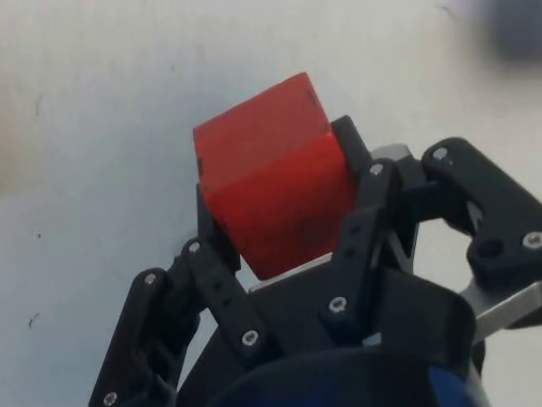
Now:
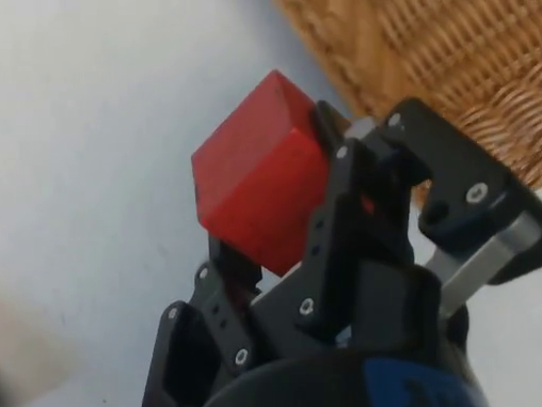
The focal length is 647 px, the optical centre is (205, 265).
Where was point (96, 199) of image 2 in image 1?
out of view
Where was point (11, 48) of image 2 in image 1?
out of view
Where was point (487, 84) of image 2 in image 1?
out of view
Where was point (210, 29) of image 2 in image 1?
out of view
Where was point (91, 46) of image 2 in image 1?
out of view
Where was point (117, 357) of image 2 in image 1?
[82, 182]
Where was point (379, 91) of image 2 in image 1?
out of view
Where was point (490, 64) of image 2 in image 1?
out of view
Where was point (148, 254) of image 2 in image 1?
[181, 53]
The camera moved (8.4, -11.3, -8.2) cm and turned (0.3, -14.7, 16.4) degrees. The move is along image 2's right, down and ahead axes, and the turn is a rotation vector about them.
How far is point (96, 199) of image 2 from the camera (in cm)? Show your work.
In image 1: out of view, so can't triangulate
Depth by eye ≈ 41.3 cm
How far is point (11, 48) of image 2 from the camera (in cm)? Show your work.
In image 1: out of view, so can't triangulate
Depth by eye ≈ 35.4 cm
